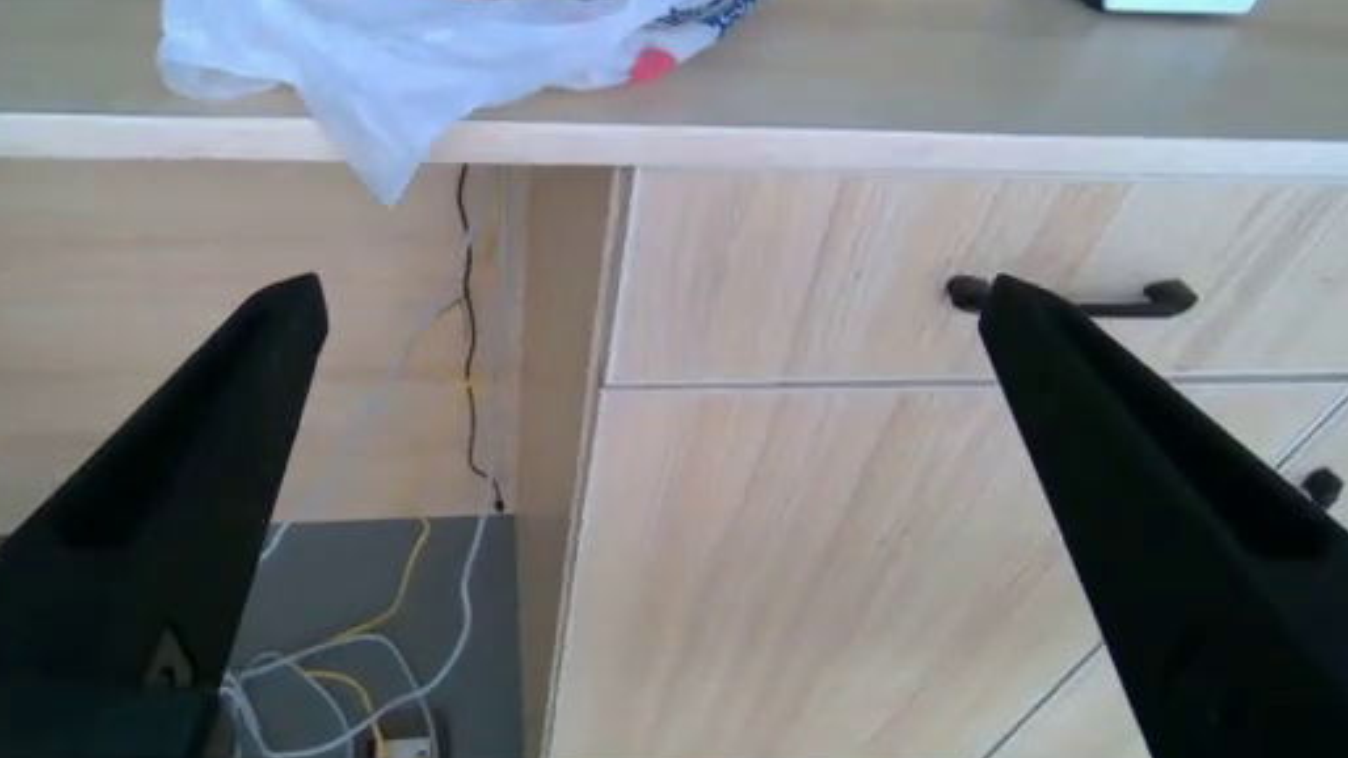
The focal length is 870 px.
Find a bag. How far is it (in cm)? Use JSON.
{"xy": [397, 59], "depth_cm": 28.3}
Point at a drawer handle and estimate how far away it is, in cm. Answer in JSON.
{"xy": [1170, 297], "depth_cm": 43.3}
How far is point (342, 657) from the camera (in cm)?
109.2
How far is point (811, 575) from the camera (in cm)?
58.9
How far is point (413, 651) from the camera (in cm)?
110.5
